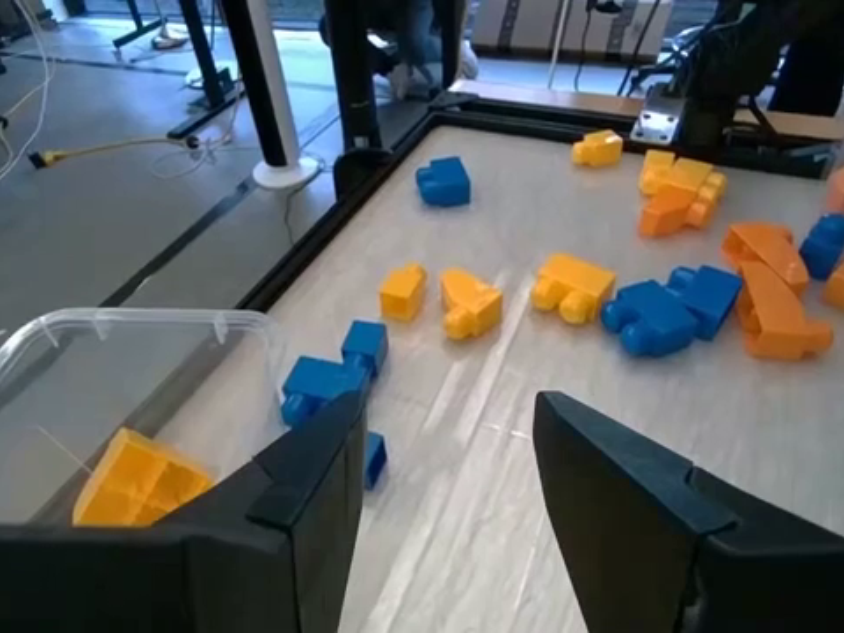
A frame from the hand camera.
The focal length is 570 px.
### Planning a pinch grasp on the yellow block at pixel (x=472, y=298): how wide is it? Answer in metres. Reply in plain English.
Roughly 0.052 metres.

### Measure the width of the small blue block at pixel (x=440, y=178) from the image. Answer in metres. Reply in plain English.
About 0.061 metres.

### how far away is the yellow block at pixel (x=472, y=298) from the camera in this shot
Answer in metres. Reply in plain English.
That's 0.530 metres.

